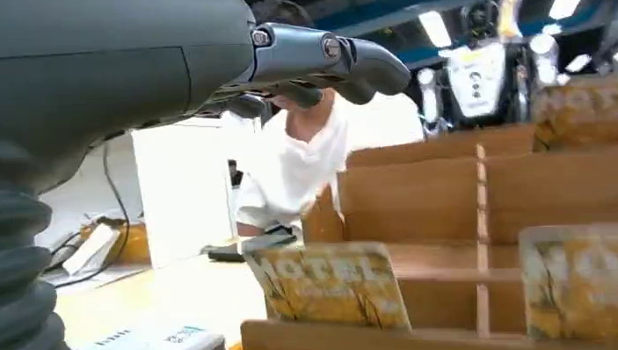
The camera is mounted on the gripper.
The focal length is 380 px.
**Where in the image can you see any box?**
(x=423, y=194)

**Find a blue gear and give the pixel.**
This image doesn't seem to have a blue gear in it.

